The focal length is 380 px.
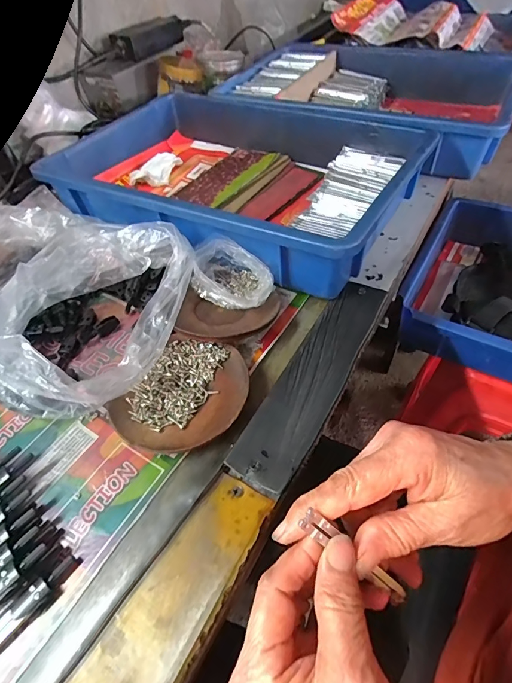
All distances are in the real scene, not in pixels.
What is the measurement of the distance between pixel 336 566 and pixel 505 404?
41.0 cm

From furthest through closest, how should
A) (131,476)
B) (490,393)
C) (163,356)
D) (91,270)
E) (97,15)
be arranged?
(97,15) → (490,393) → (91,270) → (163,356) → (131,476)

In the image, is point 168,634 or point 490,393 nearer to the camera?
point 168,634

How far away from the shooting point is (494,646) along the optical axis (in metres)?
0.24

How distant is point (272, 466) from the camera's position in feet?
0.89

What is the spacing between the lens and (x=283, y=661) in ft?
0.52

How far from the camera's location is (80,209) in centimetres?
47.8

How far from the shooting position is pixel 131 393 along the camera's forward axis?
321 mm

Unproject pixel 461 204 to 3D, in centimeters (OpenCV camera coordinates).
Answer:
(32.7, -21.7, 59.8)

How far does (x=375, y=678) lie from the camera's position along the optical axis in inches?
5.94

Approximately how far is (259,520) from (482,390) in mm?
373

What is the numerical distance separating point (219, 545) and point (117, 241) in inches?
12.02

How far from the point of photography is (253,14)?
87.0 cm

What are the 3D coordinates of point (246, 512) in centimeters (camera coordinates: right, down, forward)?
(-0.6, 12.0, 26.3)

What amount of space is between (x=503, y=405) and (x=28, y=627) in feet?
1.74

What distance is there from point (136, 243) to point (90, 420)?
0.19 m

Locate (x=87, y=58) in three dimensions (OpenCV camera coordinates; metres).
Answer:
(-0.284, -0.476, 0.632)

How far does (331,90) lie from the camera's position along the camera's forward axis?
669 millimetres

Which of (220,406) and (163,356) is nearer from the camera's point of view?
(220,406)

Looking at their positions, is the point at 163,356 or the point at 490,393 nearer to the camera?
the point at 163,356

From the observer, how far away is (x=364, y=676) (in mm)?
150

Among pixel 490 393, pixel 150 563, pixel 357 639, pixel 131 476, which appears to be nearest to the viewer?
pixel 357 639
